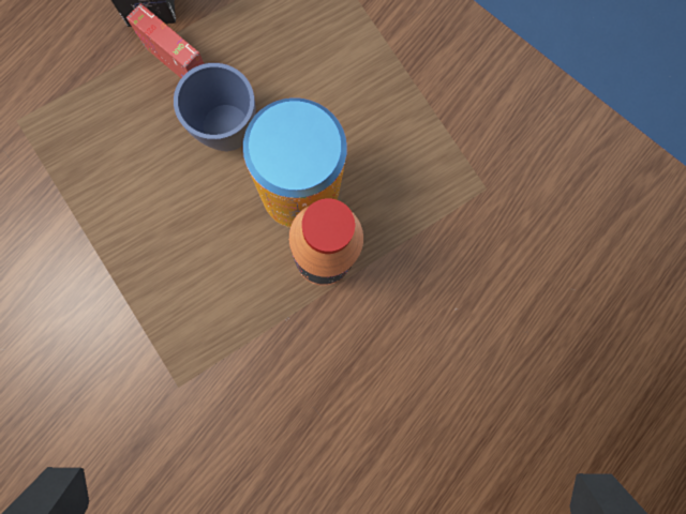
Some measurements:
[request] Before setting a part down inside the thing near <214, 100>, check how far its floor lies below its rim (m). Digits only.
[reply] 0.051
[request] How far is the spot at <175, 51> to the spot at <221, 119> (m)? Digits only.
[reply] 0.064
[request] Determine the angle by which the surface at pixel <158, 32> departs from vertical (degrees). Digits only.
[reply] 90
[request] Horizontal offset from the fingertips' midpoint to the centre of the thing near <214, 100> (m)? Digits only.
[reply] 0.216
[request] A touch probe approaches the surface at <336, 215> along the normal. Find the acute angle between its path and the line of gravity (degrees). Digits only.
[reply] 0
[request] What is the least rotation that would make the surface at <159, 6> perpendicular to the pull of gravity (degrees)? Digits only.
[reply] 90
